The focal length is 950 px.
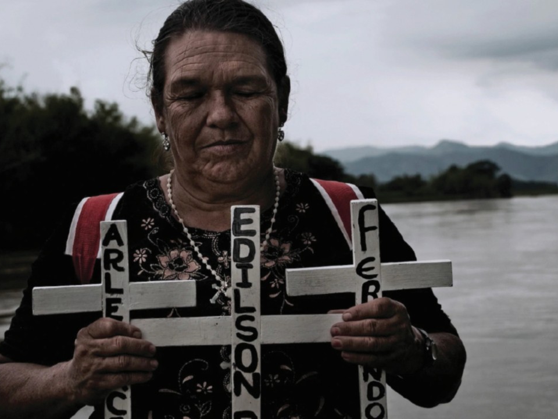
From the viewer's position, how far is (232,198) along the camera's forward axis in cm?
234

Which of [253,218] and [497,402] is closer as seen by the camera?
[253,218]

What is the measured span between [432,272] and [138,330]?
0.67 meters

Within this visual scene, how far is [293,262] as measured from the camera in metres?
2.28

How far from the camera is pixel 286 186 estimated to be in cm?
241

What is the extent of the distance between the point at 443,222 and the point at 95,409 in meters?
36.6

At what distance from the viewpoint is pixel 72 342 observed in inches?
91.2

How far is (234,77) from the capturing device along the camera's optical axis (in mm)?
2214

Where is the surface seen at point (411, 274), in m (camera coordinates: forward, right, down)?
(2.14, 0.30, 0.15)

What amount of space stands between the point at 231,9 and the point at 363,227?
0.66 m

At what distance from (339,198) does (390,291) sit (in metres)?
0.27

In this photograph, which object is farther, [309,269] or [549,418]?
[549,418]

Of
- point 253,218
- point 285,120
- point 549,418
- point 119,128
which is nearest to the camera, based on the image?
point 253,218

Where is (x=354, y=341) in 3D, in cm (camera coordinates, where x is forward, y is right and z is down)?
(202, 16, 28)

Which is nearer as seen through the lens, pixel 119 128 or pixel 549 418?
pixel 549 418

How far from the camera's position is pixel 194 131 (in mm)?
2257

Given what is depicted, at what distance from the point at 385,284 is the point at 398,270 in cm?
4

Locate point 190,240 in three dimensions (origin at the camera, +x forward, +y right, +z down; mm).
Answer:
(2306, -216, 74)

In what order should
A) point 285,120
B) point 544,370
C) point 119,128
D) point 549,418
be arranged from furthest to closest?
point 119,128, point 544,370, point 549,418, point 285,120

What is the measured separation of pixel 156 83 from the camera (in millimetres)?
2414

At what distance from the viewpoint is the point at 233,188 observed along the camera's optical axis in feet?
7.57

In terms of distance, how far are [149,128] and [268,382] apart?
5270cm

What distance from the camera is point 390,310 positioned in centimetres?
202
